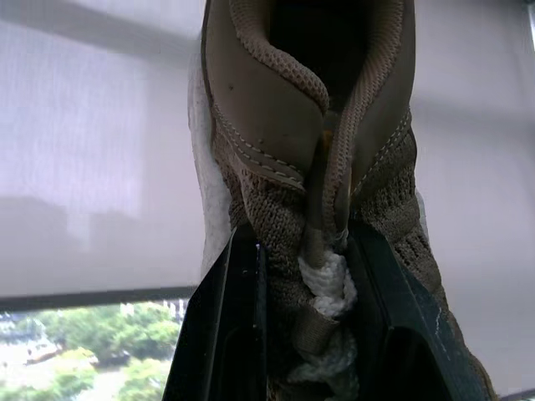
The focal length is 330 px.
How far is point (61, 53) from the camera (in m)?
0.548
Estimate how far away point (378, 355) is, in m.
0.062
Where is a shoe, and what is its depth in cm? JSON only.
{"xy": [309, 146], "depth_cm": 7.0}
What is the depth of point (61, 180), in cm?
53.3
